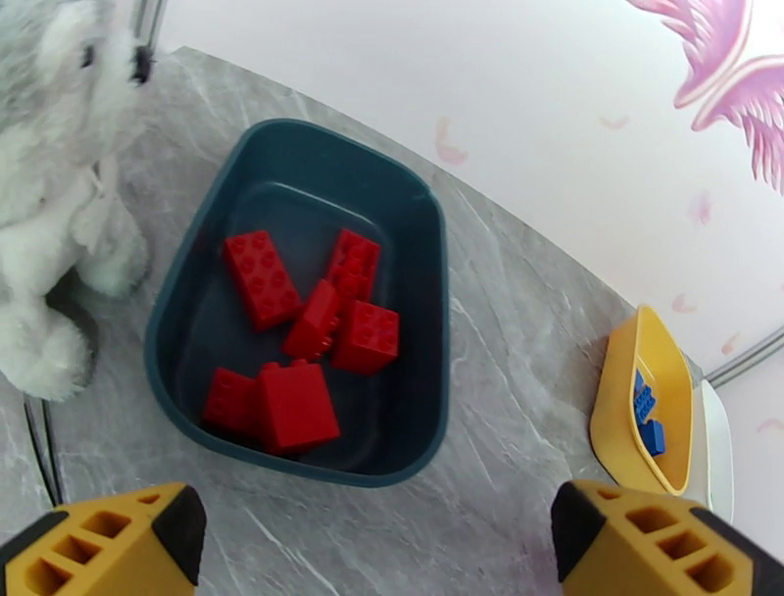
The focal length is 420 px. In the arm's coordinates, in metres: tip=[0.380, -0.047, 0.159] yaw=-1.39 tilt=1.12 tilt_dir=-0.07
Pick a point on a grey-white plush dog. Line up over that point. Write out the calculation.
Grey-white plush dog: pixel (74, 75)
Going straight down, the gripper lands at: (257, 522)
Error right in the image: about -0.118 m
Error up in the image: about 0.092 m
Image right, in the arm's axes = (cos(yaw), sin(yaw)) = (cos(-1.39), sin(-1.39)) = (0.180, -0.984)
Image up, in the arm's axes = (-sin(yaw), cos(yaw)) = (0.984, 0.180)
Move = error right * image right + error up * image up = -0.118 * (0.180, -0.984) + 0.092 * (0.984, 0.180) = (0.069, 0.133) m
Target = tip + move = (0.380, -0.047) + (0.069, 0.133) = (0.449, 0.086) m
Distance to move = sqrt(0.069^2 + 0.133^2) = 0.150 m
Already lined up (within 0.02 m)? 0.150 >= 0.02, so no
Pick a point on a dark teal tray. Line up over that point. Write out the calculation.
Dark teal tray: pixel (295, 180)
Going straight down, the gripper lands at: (257, 522)
Error right in the image: about -0.012 m, after correcting for the viewing angle (in raw pixels, the point is right of the landing spot)
Error up in the image: about 0.256 m
Image right, in the arm's axes = (cos(yaw), sin(yaw)) = (cos(-1.39), sin(-1.39)) = (0.180, -0.984)
Image up, in the arm's axes = (-sin(yaw), cos(yaw)) = (0.984, 0.180)
Move = error right * image right + error up * image up = -0.012 * (0.180, -0.984) + 0.256 * (0.984, 0.180) = (0.250, 0.058) m
Target = tip + move = (0.380, -0.047) + (0.250, 0.058) = (0.630, 0.011) m
Distance to move = sqrt(0.250^2 + 0.058^2) = 0.257 m
Already lined up (within 0.02 m)? 0.257 >= 0.02, so no
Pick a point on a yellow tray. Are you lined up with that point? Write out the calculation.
Yellow tray: pixel (627, 359)
Going straight down, the gripper lands at: (257, 522)
Error right in the image: about 0.354 m
Error up in the image: about 0.156 m
Image right, in the arm's axes = (cos(yaw), sin(yaw)) = (cos(-1.39), sin(-1.39)) = (0.180, -0.984)
Image up, in the arm's axes = (-sin(yaw), cos(yaw)) = (0.984, 0.180)
Move = error right * image right + error up * image up = 0.354 * (0.180, -0.984) + 0.156 * (0.984, 0.180) = (0.217, -0.320) m
Target = tip + move = (0.380, -0.047) + (0.217, -0.320) = (0.597, -0.367) m
Distance to move = sqrt(0.217^2 + (-0.320)^2) = 0.387 m
Lined up (within 0.02 m)? 0.387 >= 0.02, so no
